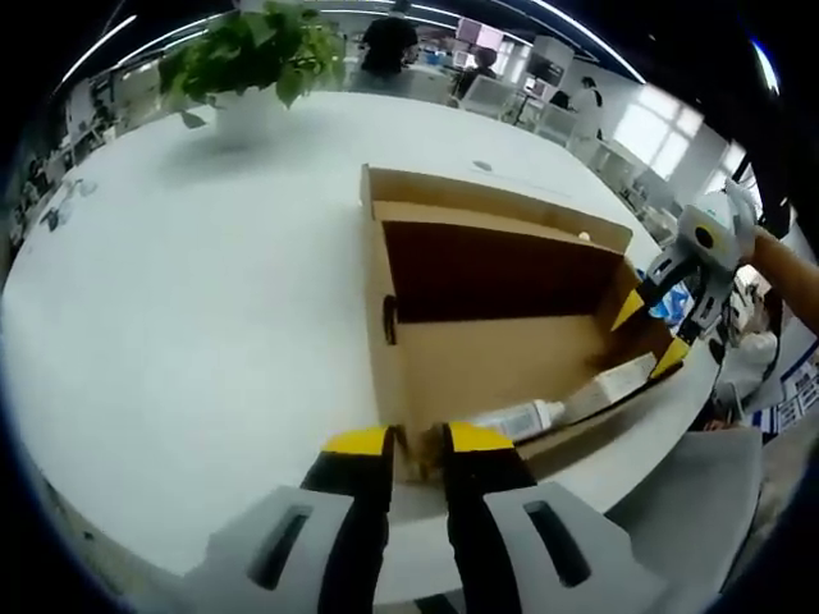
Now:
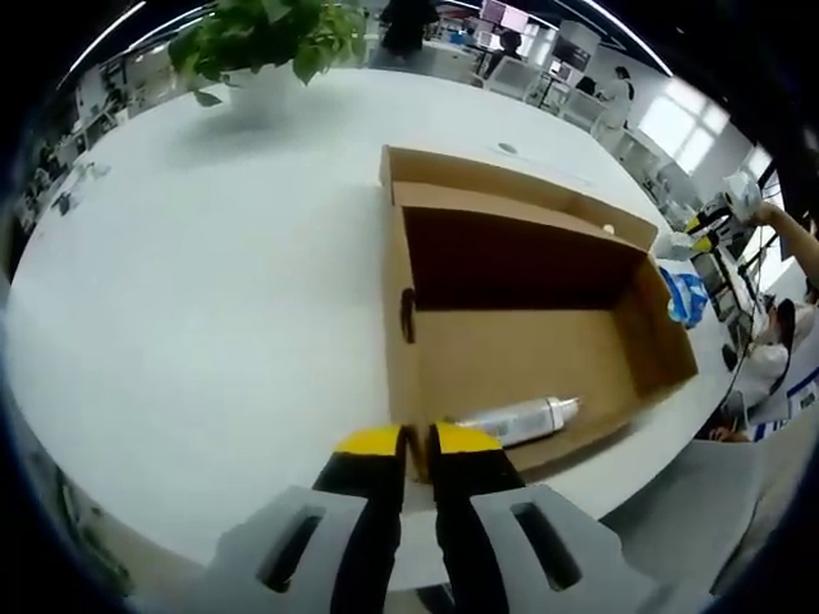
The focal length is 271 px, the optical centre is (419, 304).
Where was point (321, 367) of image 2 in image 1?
[309, 377]
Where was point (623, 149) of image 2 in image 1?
[599, 160]
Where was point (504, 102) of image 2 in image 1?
[480, 122]
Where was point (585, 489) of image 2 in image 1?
[581, 487]
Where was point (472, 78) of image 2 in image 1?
[449, 99]
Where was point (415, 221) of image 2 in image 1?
[395, 235]
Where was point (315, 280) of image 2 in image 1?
[300, 295]
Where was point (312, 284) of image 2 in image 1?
[298, 298]
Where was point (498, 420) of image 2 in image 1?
[485, 420]
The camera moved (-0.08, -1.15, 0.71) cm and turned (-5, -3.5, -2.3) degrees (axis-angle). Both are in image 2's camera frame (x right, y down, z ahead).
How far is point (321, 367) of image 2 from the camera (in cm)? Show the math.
Same point in image 1: (309, 377)
Lens distortion: too large to triangulate
Depth ≈ 18.6 cm
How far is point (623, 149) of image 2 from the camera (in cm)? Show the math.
Same point in image 1: (599, 160)
Lens distortion: too large to triangulate
Depth ≈ 277.4 cm
